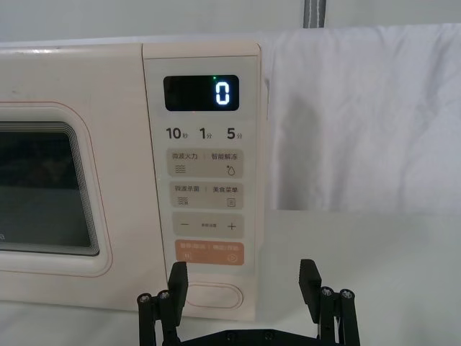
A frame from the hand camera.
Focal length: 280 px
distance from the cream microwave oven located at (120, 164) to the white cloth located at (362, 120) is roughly 45.6cm
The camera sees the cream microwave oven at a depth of 22.4cm.
